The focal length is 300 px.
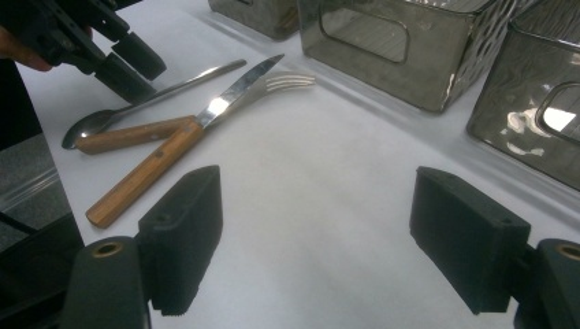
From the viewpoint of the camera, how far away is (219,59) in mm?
316

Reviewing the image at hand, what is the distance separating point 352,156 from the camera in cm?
21.0

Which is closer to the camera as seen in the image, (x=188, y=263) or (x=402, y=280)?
(x=188, y=263)

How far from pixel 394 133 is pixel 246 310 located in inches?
6.07

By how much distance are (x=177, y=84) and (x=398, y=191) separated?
0.23 metres

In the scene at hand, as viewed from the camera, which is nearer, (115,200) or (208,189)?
(208,189)

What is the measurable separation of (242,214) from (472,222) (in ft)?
0.47

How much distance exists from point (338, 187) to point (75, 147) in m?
0.23

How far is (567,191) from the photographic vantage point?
0.17m

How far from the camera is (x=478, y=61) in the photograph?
21.0 cm

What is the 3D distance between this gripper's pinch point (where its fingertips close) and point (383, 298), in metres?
0.08

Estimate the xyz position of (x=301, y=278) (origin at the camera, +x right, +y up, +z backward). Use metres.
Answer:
(0.007, -0.062, -0.162)

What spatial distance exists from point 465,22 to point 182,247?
0.19 metres

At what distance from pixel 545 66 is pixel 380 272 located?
0.436 feet

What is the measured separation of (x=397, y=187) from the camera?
0.624 feet

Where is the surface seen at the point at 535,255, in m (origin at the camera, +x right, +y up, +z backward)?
(0.052, -0.019, -0.063)

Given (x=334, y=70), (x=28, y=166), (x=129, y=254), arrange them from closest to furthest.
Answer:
(x=129, y=254) → (x=334, y=70) → (x=28, y=166)

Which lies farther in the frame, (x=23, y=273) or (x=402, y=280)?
(x=23, y=273)

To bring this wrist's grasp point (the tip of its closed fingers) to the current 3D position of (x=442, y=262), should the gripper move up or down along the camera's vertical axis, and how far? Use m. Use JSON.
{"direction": "down", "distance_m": 0.021}

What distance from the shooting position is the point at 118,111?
0.27m

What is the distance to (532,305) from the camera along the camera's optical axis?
0.198 ft

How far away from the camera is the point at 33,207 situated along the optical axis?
3.497ft

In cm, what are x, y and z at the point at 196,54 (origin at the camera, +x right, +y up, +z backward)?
(-10.4, 12.3, -33.0)

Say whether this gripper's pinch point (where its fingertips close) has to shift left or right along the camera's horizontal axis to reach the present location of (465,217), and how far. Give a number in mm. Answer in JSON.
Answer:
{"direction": "right", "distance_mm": 35}

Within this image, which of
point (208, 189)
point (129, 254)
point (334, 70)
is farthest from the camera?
point (334, 70)

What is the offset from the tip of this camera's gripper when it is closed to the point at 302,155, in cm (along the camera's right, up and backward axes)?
(0.1, 1.3, -10.4)

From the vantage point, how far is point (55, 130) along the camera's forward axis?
0.27 meters
